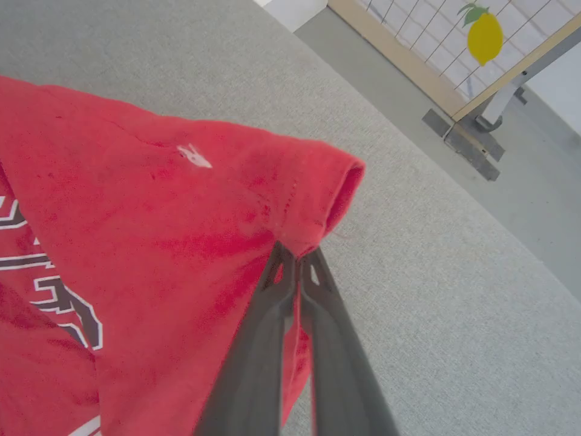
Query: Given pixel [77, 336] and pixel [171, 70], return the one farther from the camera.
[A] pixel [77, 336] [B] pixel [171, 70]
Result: [B] pixel [171, 70]
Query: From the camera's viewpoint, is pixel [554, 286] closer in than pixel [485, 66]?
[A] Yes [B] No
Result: [A] Yes
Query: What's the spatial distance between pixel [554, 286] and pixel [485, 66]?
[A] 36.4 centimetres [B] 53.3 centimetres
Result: [B] 53.3 centimetres
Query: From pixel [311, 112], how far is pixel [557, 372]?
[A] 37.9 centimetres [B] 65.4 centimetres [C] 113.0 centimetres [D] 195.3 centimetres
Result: [A] 37.9 centimetres
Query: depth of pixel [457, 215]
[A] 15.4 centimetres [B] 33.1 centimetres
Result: [B] 33.1 centimetres
